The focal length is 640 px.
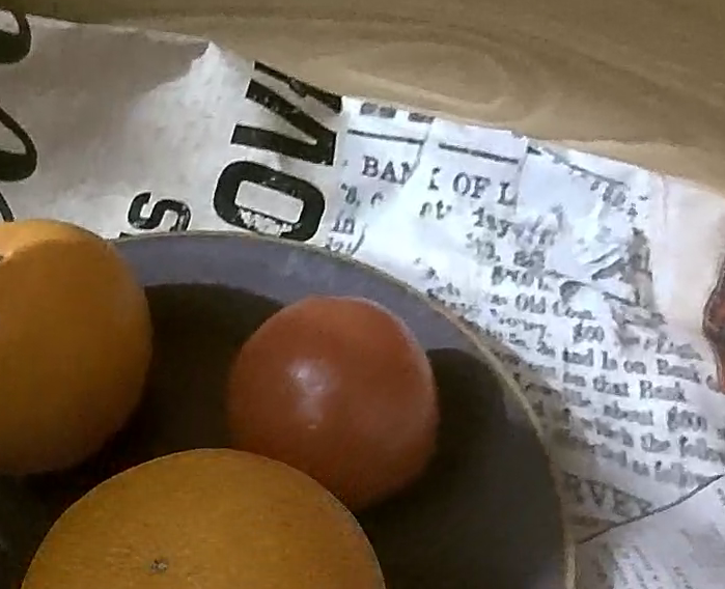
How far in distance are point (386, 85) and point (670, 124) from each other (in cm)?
11.4

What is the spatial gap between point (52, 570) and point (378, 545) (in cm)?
7.9

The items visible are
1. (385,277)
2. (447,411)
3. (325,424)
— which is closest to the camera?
(325,424)

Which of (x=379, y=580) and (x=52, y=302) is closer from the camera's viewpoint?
(x=379, y=580)

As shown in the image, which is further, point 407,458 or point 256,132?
point 256,132

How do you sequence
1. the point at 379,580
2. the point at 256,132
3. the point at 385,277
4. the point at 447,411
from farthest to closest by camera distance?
the point at 256,132, the point at 385,277, the point at 447,411, the point at 379,580

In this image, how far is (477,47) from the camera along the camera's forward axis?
9.19 inches

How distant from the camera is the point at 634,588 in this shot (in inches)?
5.51

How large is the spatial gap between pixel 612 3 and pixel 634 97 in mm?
38

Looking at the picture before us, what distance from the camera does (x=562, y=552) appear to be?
0.125 m

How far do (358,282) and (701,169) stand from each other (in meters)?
0.159

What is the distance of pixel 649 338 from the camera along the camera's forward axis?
0.218 metres

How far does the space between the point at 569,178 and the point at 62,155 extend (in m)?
0.194

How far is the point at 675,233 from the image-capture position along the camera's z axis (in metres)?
0.239

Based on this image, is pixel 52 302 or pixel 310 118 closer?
pixel 52 302

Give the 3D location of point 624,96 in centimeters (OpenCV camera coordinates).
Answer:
(10.5, -8.0, 22.8)

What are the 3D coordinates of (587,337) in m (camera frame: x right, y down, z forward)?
(0.081, 0.011, 0.219)

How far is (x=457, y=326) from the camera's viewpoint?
0.176 m

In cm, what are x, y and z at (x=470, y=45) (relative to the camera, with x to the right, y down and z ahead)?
(4.6, -9.7, 23.3)

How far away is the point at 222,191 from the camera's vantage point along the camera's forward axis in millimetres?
239

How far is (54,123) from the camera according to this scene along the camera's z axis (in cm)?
21.5

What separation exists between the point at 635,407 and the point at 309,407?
0.416ft

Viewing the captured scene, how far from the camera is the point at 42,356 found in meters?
0.120
